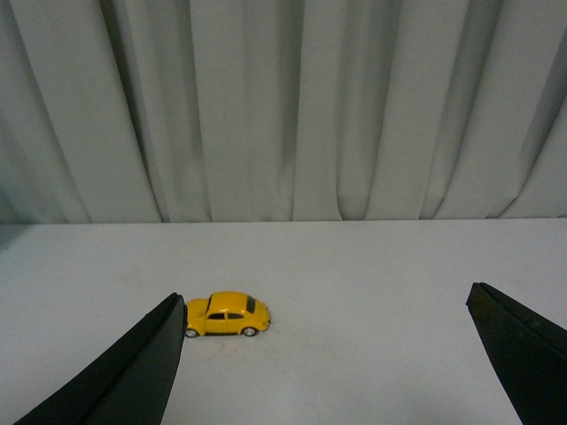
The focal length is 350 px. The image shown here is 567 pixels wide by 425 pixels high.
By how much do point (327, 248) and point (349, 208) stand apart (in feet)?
0.240

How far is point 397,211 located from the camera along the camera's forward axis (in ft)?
1.812

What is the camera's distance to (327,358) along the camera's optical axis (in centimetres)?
38.5

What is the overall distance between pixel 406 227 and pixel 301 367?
13.40 inches

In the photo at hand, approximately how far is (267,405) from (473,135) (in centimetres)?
43.6

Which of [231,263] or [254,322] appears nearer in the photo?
[254,322]

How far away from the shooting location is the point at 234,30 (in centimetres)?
39.9

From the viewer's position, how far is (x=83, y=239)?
0.595 metres

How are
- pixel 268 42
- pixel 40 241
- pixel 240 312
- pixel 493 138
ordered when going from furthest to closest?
1. pixel 40 241
2. pixel 493 138
3. pixel 268 42
4. pixel 240 312

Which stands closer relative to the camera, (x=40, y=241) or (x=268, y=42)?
(x=268, y=42)

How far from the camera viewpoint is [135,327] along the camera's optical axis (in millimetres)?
84

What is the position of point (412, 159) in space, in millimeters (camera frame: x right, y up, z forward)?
(181, 80, 494)

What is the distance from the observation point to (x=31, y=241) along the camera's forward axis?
59.4 cm

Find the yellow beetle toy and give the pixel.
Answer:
[228, 314]

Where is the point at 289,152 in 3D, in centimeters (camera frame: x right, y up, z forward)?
(0.8, 9.2, 50.7)

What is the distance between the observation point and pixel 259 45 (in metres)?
0.416

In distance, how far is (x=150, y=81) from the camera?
44.6 cm

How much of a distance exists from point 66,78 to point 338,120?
0.346 meters
